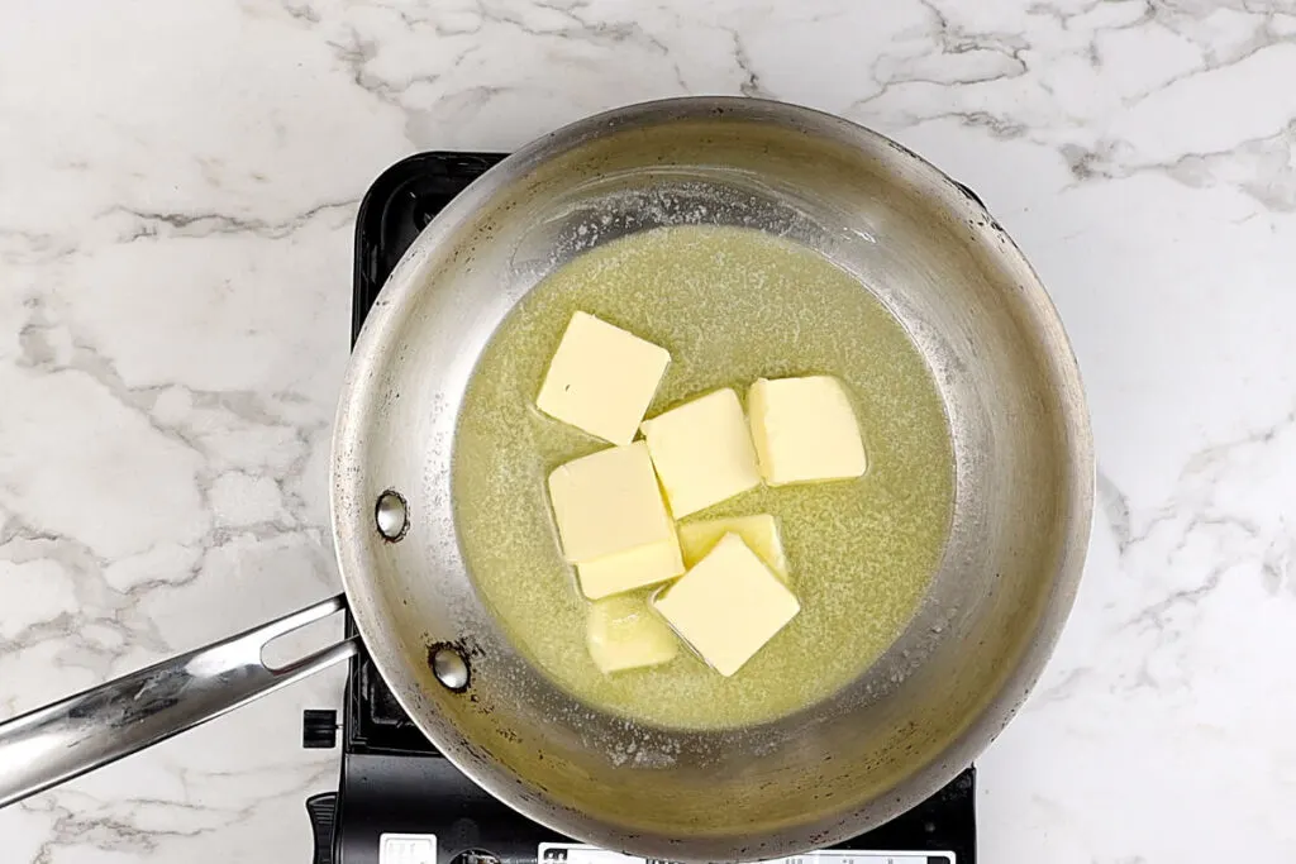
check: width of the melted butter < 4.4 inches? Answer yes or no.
No
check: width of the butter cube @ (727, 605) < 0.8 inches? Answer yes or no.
No
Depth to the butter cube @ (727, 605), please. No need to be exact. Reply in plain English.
Roughly 22 inches.
